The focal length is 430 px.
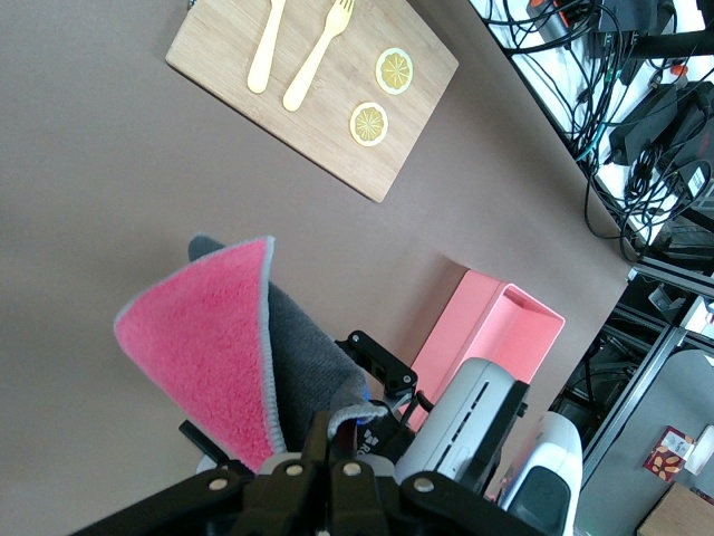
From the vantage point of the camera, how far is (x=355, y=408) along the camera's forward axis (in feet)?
0.500

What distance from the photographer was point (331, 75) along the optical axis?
22.20 inches

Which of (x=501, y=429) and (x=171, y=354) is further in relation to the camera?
(x=501, y=429)

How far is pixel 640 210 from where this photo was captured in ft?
3.547

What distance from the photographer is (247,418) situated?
158 millimetres

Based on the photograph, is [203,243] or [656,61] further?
[656,61]

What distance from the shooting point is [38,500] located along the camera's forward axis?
1.860 feet

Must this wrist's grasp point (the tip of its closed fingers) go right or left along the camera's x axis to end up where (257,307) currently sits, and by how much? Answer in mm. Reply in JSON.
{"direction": "left", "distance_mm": 31}

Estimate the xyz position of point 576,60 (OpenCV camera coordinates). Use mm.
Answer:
(394, -387, 782)

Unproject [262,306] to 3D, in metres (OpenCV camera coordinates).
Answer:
(-0.039, 0.014, 0.174)

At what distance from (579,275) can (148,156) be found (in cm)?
97.6

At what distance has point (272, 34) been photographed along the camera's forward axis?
20.01 inches

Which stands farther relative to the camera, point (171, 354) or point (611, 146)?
point (611, 146)

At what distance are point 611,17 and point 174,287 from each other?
0.870m

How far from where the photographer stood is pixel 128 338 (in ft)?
0.590

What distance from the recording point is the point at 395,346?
0.810 metres

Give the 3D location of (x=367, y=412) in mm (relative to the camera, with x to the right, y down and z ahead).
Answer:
(3, 49, 153)

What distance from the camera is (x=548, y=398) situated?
1216 millimetres

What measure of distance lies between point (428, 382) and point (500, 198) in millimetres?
373

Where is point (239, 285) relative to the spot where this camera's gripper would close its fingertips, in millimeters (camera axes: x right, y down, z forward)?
(-40, -57, 14)

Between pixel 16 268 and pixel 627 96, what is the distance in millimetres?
1089

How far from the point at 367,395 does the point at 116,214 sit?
1.473 ft

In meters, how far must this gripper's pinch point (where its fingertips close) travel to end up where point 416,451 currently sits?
0.072

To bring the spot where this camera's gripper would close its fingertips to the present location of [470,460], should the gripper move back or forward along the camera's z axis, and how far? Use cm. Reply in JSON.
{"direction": "forward", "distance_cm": 5.1}

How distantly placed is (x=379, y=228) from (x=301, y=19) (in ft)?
1.021

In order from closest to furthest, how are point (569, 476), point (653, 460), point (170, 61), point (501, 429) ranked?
point (501, 429), point (569, 476), point (170, 61), point (653, 460)

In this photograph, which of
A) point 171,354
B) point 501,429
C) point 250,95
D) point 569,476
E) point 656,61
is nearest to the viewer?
point 171,354
